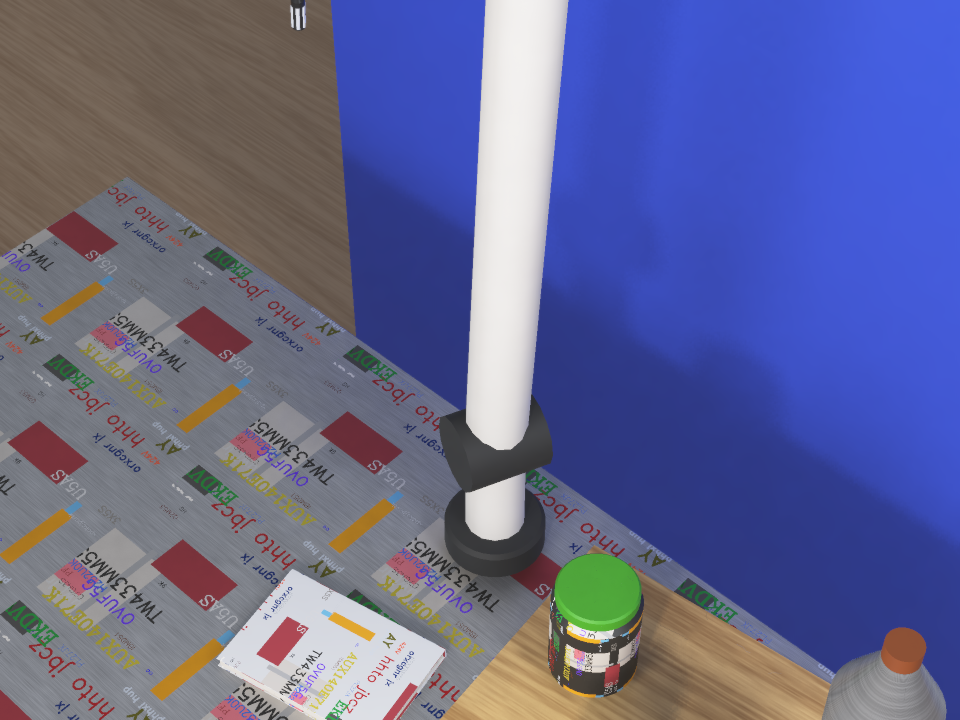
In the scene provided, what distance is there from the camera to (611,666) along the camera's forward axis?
1594 mm

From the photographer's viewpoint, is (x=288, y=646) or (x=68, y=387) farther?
(x=68, y=387)

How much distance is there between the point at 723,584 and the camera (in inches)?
93.37

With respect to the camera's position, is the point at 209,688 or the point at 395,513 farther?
the point at 395,513

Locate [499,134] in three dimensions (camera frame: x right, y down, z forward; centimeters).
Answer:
(1.4, -16.4, 130.7)

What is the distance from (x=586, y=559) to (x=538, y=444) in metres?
0.113

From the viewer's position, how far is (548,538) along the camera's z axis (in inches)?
69.22

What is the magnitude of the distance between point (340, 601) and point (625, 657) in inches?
11.03

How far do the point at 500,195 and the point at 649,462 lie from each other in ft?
3.383

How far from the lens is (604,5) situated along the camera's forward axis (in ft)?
6.236

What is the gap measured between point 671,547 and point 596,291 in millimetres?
411

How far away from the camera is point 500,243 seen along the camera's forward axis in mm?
1396

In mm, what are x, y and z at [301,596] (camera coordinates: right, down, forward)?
(-168, 223, 1697)

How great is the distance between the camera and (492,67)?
4.146 feet

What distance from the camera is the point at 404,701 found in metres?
1.620

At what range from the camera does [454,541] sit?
1.716 m

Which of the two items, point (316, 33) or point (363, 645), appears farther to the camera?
point (316, 33)

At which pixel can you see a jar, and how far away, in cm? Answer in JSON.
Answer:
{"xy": [595, 625], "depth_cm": 154.9}
